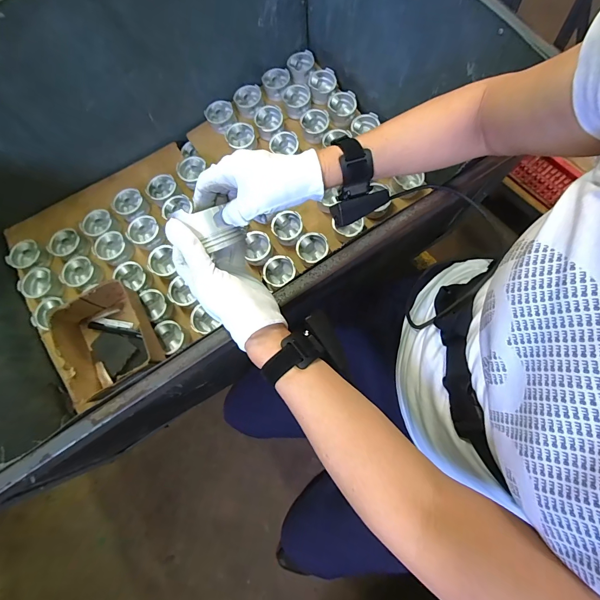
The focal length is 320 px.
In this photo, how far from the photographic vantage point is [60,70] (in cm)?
64.9

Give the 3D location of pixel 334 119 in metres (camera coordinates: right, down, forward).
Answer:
(0.097, -0.500, 0.862)

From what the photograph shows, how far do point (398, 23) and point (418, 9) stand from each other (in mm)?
73

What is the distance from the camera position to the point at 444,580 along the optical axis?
234 millimetres

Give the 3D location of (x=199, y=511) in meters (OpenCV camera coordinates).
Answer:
(-0.293, 0.611, 0.996)

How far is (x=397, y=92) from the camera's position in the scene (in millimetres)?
733

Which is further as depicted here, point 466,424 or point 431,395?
point 431,395

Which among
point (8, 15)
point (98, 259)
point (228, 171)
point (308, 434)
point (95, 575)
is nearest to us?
point (308, 434)

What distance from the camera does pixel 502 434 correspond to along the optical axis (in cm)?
22.3

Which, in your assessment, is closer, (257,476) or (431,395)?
(431,395)

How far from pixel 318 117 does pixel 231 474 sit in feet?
3.489

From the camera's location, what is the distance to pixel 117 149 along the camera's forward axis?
0.859 metres

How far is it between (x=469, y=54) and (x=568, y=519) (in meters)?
0.661

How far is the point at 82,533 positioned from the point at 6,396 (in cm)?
60.1

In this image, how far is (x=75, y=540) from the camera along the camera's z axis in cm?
101.5

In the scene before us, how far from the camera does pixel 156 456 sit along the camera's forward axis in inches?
39.83

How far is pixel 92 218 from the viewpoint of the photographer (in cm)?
84.3

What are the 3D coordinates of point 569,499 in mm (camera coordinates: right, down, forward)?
(145, 105, 177)

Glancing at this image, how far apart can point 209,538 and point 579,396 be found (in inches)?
42.99

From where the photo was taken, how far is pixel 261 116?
2.824ft

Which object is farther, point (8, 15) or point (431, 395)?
point (8, 15)

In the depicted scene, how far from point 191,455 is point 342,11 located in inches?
49.36

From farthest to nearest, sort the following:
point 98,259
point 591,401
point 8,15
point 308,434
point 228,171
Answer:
point 98,259, point 8,15, point 228,171, point 308,434, point 591,401
